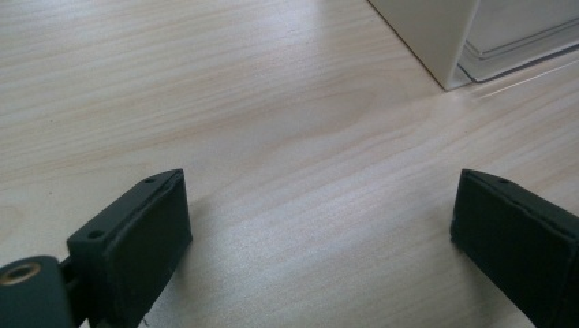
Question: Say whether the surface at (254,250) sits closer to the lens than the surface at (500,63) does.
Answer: yes

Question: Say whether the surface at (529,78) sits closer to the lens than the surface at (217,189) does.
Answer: no

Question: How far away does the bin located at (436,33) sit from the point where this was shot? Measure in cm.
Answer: 12.1

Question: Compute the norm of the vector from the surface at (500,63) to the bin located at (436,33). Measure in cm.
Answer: 3.8

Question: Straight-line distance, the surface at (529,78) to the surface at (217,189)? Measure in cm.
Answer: 14.2

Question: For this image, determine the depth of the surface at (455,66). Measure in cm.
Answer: 12.1

